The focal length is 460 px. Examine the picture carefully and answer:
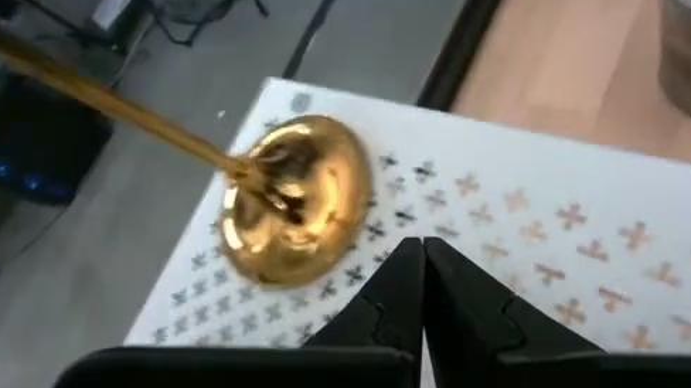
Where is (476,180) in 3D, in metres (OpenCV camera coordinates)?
(0.041, -0.004, 0.141)

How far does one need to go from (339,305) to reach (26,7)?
328.2 centimetres

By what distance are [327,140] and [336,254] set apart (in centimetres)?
4.2

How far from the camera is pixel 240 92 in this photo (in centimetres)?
205.5

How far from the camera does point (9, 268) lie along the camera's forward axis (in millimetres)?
2532

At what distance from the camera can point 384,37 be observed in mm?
1698

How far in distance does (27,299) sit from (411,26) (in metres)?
2.200

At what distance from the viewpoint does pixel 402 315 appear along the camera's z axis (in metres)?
0.067

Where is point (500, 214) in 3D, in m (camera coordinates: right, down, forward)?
(0.046, 0.006, 0.133)

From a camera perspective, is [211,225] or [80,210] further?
[80,210]

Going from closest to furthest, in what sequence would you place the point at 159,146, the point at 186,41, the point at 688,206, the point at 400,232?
1. the point at 688,206
2. the point at 400,232
3. the point at 159,146
4. the point at 186,41

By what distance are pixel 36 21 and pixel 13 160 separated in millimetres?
925

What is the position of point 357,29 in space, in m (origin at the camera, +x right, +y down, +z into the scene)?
(0.049, -0.655, 1.795)

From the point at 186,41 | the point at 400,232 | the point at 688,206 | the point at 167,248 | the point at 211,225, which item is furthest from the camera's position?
the point at 186,41

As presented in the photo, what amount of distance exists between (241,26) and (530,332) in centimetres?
241.6

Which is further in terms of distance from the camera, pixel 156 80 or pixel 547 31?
pixel 156 80

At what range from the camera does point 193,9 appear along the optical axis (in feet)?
7.417

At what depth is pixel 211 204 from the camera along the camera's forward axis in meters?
0.204

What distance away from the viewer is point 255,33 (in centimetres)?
217.0

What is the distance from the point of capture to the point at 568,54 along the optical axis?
1.013 ft

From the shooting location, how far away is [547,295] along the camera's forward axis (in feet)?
0.390

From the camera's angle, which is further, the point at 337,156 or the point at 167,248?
the point at 167,248

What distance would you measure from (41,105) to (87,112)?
0.750 feet
